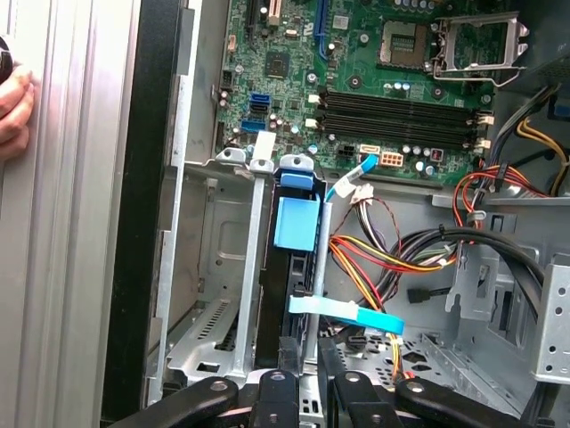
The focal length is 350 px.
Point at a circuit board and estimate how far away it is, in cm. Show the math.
Location: (281, 61)
Edge pixels: (224, 63), (492, 95)
Size in the image = √((492 - 224)² + (95 - 63)²) = 270 px
Actual size ≈ 24.6 cm
Depth = focal length × actual size / size in the image = 350 × 24.6 / 270 = 31.9 cm
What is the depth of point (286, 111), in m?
0.323
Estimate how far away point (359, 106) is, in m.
0.316
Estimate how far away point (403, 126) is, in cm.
31.5
